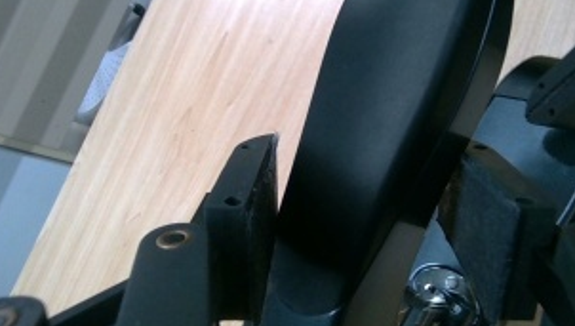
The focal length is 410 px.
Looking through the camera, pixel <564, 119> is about 12.6 centimetres away.
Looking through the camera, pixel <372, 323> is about 8.0 centimetres away.
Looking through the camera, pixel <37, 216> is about 135.0 centimetres away.
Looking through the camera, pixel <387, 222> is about 7.1 centimetres away.
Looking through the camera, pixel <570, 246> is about 5.9 centimetres away.
